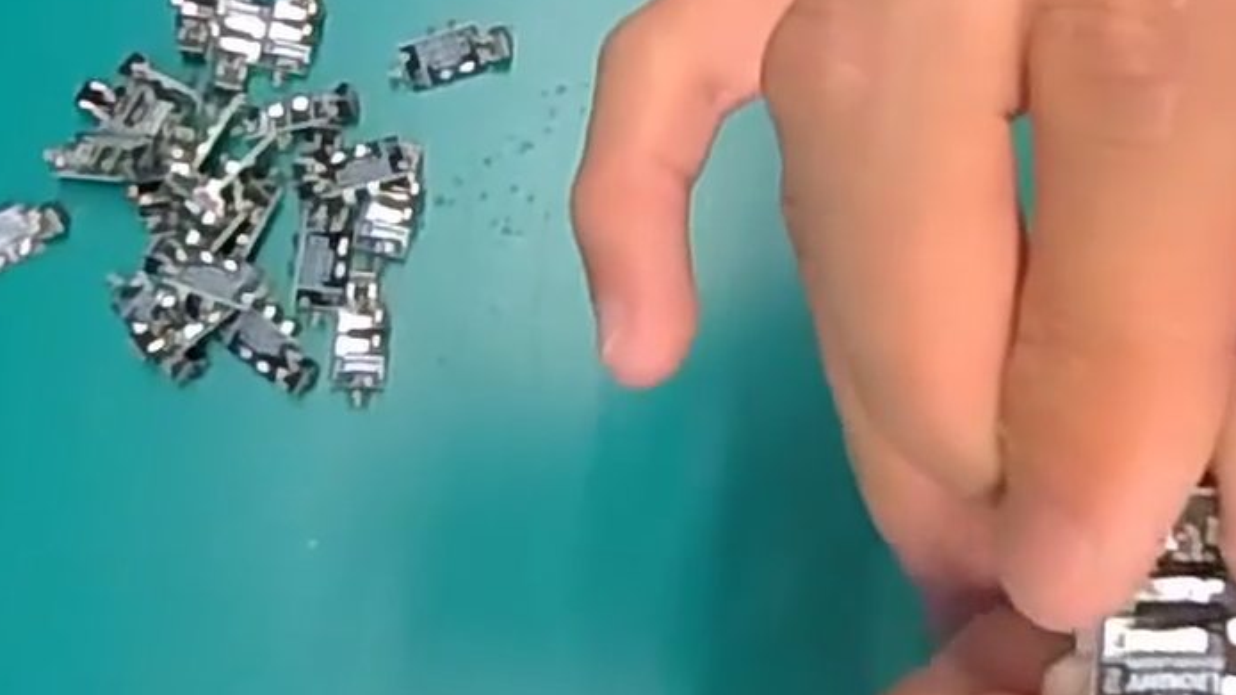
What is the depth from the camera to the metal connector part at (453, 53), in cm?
30.2
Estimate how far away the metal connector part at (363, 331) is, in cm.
28.2
